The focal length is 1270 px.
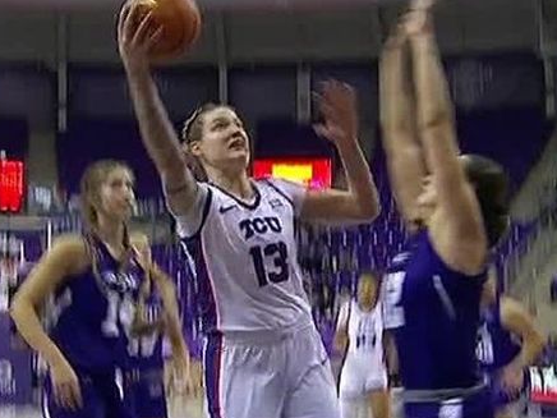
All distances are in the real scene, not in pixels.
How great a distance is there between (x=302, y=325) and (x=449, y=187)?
3.27 feet

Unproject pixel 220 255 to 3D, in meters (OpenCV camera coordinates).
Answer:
(-0.19, 0.15, 4.13)

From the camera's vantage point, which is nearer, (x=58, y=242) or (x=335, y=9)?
(x=58, y=242)

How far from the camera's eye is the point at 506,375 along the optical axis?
7.01m

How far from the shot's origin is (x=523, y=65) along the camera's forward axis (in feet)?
109

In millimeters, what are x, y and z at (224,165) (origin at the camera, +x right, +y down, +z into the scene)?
(-180, -143, 4195)

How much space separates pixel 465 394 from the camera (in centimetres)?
361

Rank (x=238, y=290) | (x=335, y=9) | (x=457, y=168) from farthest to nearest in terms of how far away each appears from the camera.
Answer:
(x=335, y=9), (x=238, y=290), (x=457, y=168)

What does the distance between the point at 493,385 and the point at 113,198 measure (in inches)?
122

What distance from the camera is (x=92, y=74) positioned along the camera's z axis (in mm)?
34375

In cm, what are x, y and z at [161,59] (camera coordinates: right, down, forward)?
(-38, -48, 409)

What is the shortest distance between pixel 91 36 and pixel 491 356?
27122 millimetres

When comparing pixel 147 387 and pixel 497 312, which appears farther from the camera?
pixel 497 312

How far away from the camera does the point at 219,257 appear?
4.14 metres

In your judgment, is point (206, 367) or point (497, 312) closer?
point (206, 367)

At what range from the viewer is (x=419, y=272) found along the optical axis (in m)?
3.64

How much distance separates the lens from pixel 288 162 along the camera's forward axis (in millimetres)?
32833

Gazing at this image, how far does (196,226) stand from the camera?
406 centimetres

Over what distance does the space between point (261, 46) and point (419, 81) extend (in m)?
30.5

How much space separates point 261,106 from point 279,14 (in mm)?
2558

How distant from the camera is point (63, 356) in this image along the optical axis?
4.79 m

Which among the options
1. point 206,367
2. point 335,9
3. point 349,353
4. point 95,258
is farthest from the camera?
point 335,9

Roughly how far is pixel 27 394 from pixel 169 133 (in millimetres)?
20190
